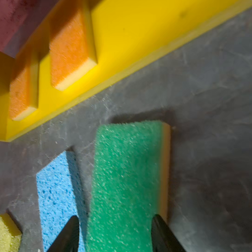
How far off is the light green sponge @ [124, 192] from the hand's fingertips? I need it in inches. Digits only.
1.4
